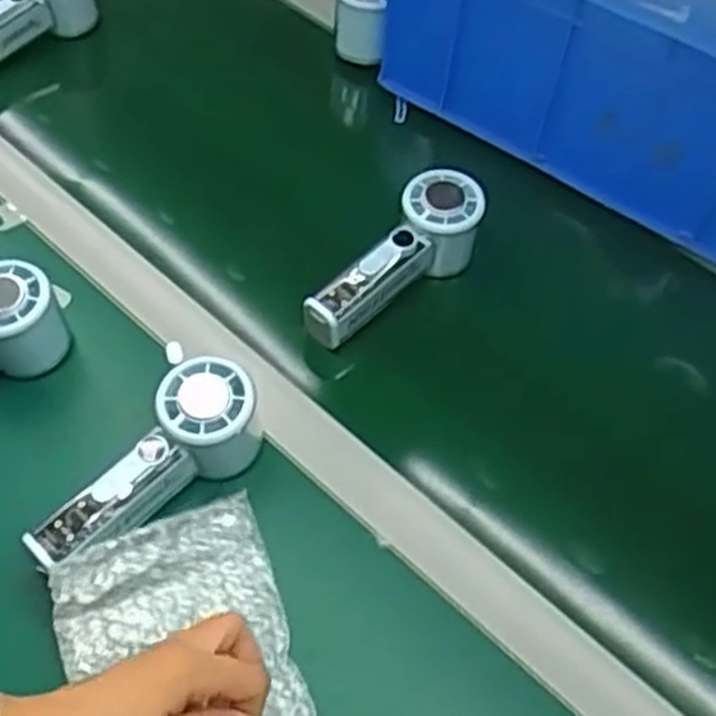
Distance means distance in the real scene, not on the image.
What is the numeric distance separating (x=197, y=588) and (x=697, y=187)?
0.440m

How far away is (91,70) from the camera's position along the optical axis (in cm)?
83.6

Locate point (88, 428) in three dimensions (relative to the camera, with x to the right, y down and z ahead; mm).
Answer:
(-184, 48, 617)

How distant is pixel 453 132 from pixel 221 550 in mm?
417

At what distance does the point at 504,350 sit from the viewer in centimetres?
65.9

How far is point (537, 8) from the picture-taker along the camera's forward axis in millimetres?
647

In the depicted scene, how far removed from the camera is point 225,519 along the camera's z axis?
0.533 meters

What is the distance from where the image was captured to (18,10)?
0.766 meters

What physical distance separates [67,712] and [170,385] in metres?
0.208

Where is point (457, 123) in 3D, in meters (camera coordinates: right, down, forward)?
(0.082, -0.196, 0.755)

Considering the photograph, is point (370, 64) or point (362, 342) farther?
point (370, 64)

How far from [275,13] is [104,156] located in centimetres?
32.0

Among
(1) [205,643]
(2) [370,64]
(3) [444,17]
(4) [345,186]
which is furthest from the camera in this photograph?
(4) [345,186]

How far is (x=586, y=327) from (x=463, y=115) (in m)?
0.214

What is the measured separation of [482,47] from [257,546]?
0.416 metres

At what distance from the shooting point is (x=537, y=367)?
0.653 meters

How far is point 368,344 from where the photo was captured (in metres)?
0.677

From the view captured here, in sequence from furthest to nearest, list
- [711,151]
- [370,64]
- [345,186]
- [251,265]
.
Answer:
[251,265] > [345,186] > [370,64] > [711,151]

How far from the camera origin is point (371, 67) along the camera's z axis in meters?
0.808

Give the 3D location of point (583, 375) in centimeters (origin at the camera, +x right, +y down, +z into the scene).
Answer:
(16.0, 1.2, 64.6)

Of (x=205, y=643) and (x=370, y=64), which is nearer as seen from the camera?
(x=205, y=643)

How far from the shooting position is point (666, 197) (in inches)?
26.38
